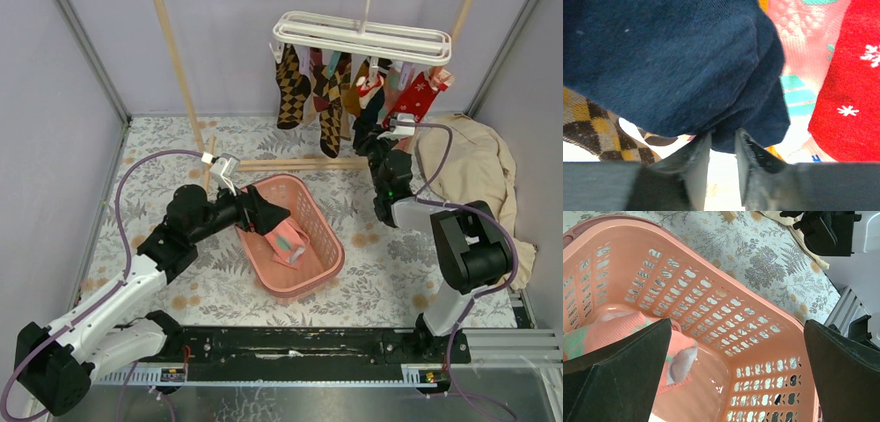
the basket located at column 689, row 247 distance from fingertips (inches) = 5.3
the pink-teal sock located at column 617, row 329 side-to-side offset from the gripper axis (inches; positive means right) = -4.8
remaining stroke from the jaw tips to the pink-teal sock located at column 617, row 329 (inches) = 1.6
